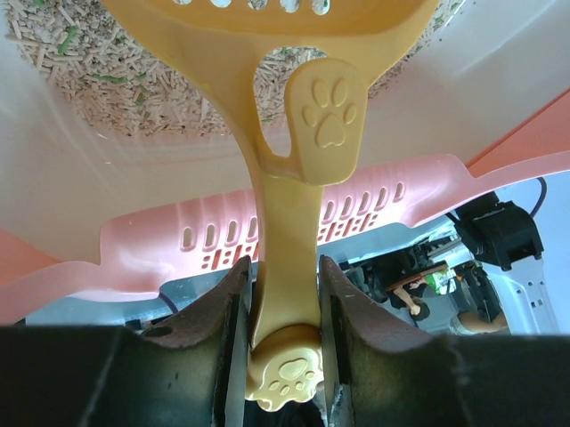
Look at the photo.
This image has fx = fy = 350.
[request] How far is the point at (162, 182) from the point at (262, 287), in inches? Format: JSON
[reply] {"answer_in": 6}
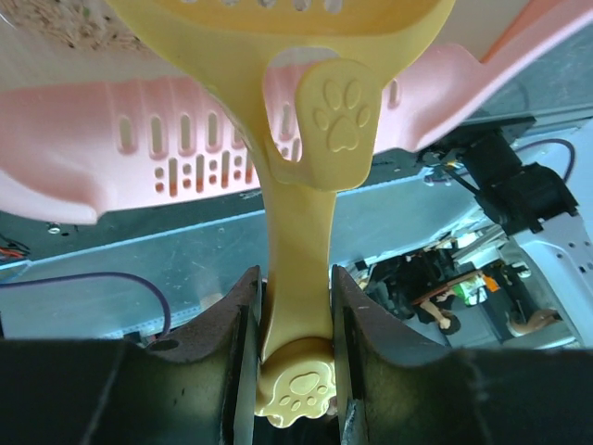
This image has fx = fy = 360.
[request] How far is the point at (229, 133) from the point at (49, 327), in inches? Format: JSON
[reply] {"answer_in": 20}
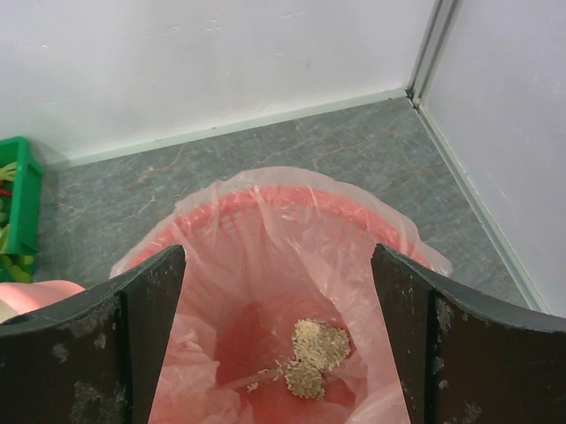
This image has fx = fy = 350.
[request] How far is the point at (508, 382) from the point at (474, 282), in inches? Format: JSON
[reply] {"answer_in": 18}
